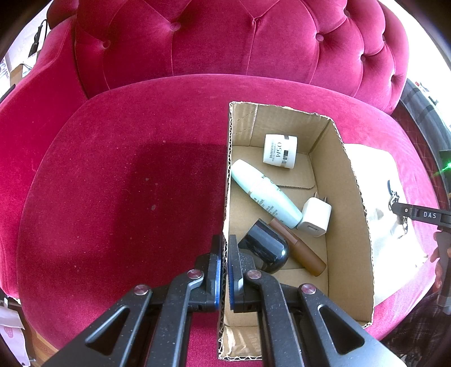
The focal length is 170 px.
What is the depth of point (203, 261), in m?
0.087
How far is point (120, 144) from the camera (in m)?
0.247
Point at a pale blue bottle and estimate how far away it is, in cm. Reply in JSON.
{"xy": [265, 195], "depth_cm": 18.2}
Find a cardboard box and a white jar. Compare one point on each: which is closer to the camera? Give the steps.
Cardboard box: pixel (349, 214), depth ≈ 13.9 cm
White jar: pixel (280, 151), depth ≈ 20.3 cm
Comparison: 13.9 < 20.3
Answer: cardboard box
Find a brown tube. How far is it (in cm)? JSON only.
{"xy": [299, 248], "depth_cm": 16.2}
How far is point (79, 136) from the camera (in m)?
0.261
